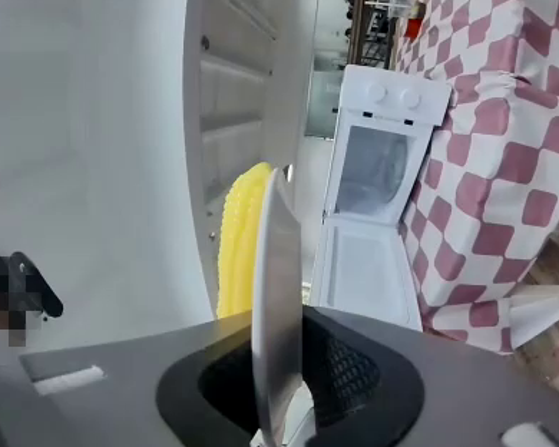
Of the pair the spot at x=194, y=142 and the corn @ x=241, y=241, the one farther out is the spot at x=194, y=142.
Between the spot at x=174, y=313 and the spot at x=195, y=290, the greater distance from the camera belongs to the spot at x=174, y=313.
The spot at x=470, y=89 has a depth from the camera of 0.28 m.
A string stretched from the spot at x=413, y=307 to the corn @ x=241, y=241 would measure 0.50 m.
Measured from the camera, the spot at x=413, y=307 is 0.44 m away.
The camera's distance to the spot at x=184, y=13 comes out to 1.08 m.
